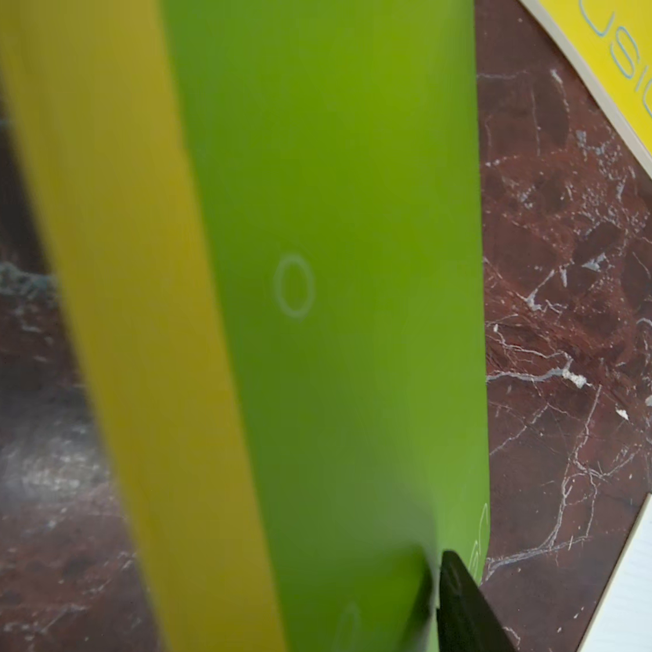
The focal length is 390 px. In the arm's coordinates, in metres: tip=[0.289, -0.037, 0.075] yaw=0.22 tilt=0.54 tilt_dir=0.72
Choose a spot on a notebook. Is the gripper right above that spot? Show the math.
Notebook: at (649, 54)
Going straight down, the gripper lands at: (297, 458)
Error right in the image: about 0.166 m
Error up in the image: about 0.151 m
Image right, in the arm's axes = (cos(yaw), sin(yaw)) = (cos(0.22), sin(0.22)) = (0.976, 0.218)
Image up, in the arm's axes = (-sin(yaw), cos(yaw)) = (-0.218, 0.976)
Move = error right * image right + error up * image up = 0.166 * (0.976, 0.218) + 0.151 * (-0.218, 0.976) = (0.129, 0.184) m
Target = tip + move = (0.289, -0.037) + (0.129, 0.184) = (0.418, 0.147) m
Length of the move = sqrt(0.129^2 + 0.184^2) = 0.225 m
Lined up (within 0.02 m)? 0.225 >= 0.02, so no
